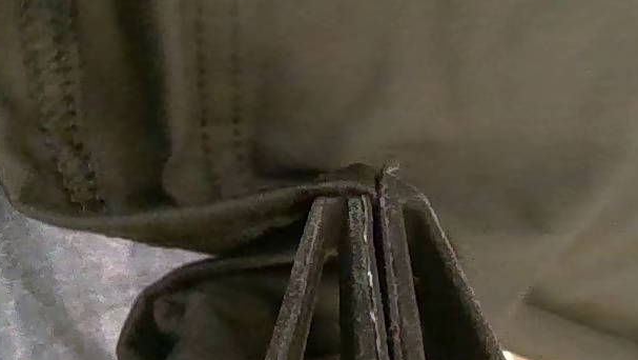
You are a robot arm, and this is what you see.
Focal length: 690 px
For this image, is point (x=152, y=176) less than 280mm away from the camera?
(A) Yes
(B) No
A
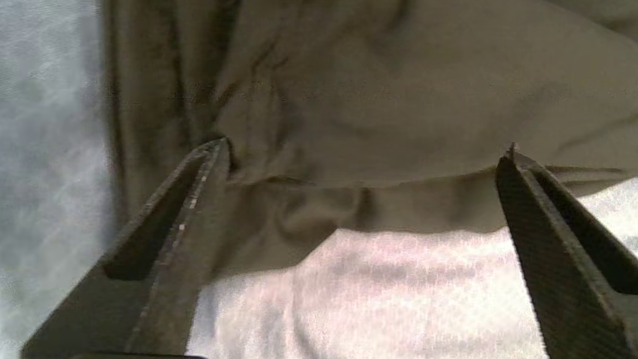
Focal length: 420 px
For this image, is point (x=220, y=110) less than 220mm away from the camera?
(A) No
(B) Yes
B
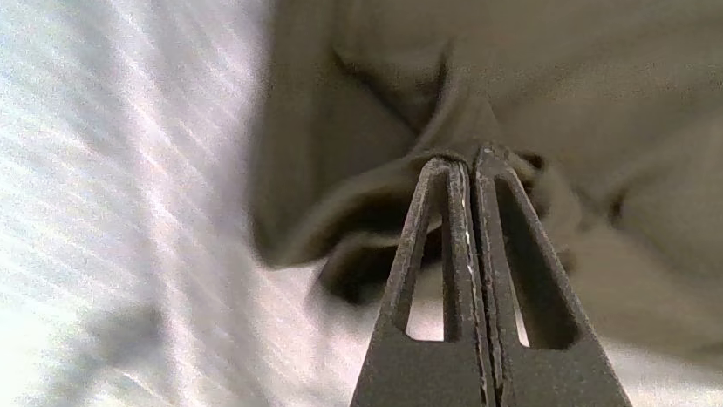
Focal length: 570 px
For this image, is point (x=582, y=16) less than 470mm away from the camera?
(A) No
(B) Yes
B
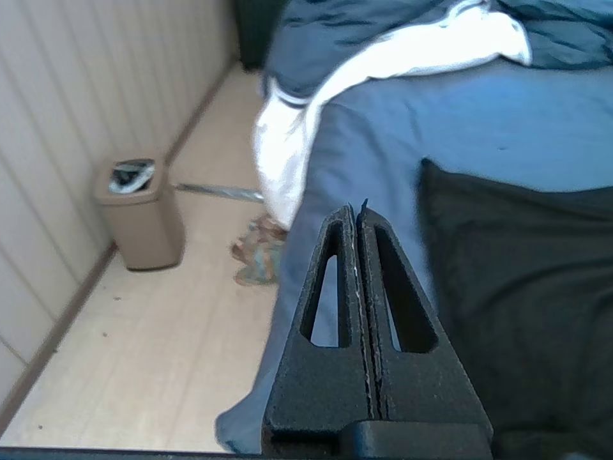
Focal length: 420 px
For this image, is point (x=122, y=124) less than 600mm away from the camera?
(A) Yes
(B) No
B
